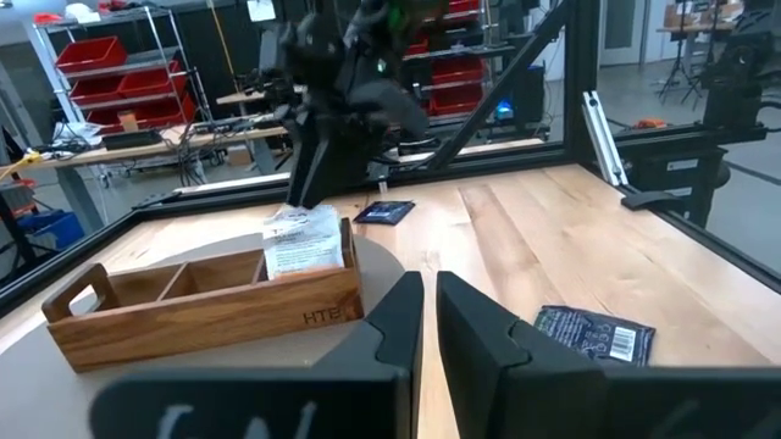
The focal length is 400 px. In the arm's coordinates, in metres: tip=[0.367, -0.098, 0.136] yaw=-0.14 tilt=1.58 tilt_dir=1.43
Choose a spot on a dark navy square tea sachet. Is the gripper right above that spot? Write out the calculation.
Dark navy square tea sachet: at (614, 340)
Where the gripper would land: below the picture
Error right in the picture ≈ 0.126 m
Error up in the picture ≈ 0.126 m
Picture right, in the arm's axes = (cos(yaw), sin(yaw)) = (cos(-0.14), sin(-0.14)) = (0.990, -0.140)
Picture up, in the arm's axes = (-sin(yaw), cos(yaw)) = (0.140, 0.990)
Move = error right · picture right + error up · picture up = 0.126 · (0.990, -0.140) + 0.126 · (0.140, 0.990) = (0.142, 0.107) m
Target = tip + move = (0.367, -0.098) + (0.142, 0.107) = (0.509, 0.009) m
Length of the move = √(0.142² + 0.107²) = 0.178 m
Lined up (within 0.02 m)? 0.178 ≥ 0.02, so no
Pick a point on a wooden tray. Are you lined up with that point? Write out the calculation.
Wooden tray: at (204, 304)
Where the gripper would land: below the picture
Error right in the picture ≈ -0.171 m
Error up in the picture ≈ 0.174 m
Picture right, in the arm's axes = (cos(yaw), sin(yaw)) = (cos(-0.14), sin(-0.14)) = (0.990, -0.140)
Picture up, in the arm's axes = (-sin(yaw), cos(yaw)) = (0.140, 0.990)
Move = error right · picture right + error up · picture up = -0.171 · (0.990, -0.140) + 0.174 · (0.140, 0.990) = (-0.145, 0.196) m
Target = tip + move = (0.367, -0.098) + (-0.145, 0.196) = (0.222, 0.098) m
Length of the move = √((-0.145)² + 0.196²) = 0.244 m
Lined up (within 0.02 m)? 0.244 ≥ 0.02, so no
